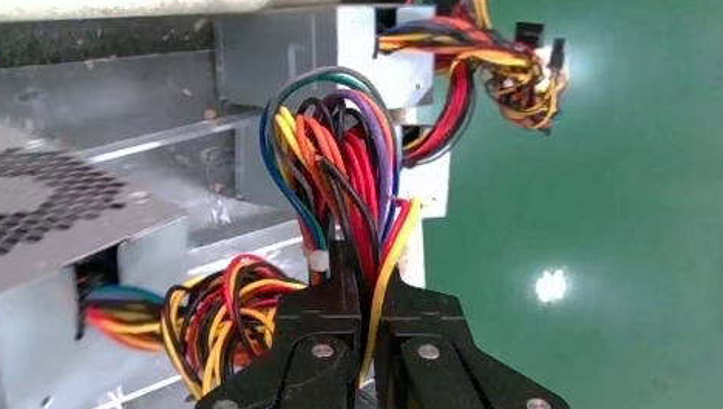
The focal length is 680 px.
- please estimate depth for the surface at (102, 159)
- About 45.6 cm.
- Can you tell me whether the surface at (207, 20) or the surface at (19, 124) is closer to the camera?
- The surface at (19, 124).
- Answer this for the image: the surface at (246, 124) closer to the camera than the surface at (101, 119)? Yes or no?
- No.
- Check whether the distance from the camera to the surface at (212, 84) is below 90 cm. Yes or no?
- Yes.
- How far does the camera sit from the surface at (471, 64)?
- About 44.9 cm.
- How far does the surface at (207, 20) sit from the surface at (246, 124)?
- About 8.0 cm.
